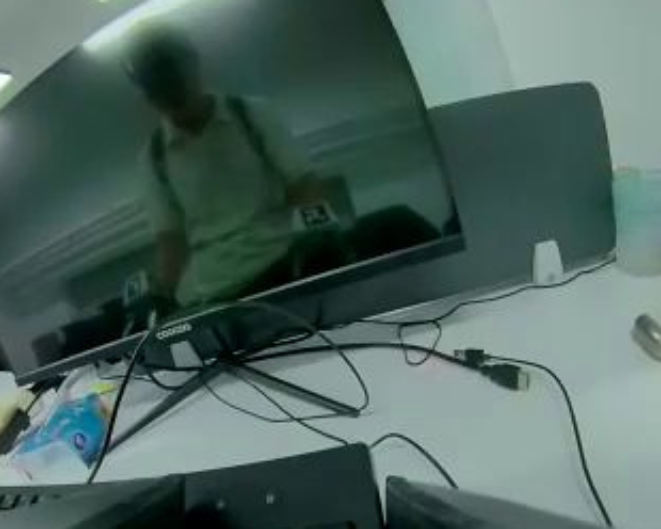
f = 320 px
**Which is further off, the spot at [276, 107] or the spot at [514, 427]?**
the spot at [276, 107]

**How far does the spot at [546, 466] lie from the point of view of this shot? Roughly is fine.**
168 millimetres

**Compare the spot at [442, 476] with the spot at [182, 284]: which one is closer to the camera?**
the spot at [442, 476]

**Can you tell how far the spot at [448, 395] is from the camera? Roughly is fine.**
262 millimetres

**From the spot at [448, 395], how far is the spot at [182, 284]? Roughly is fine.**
272 millimetres

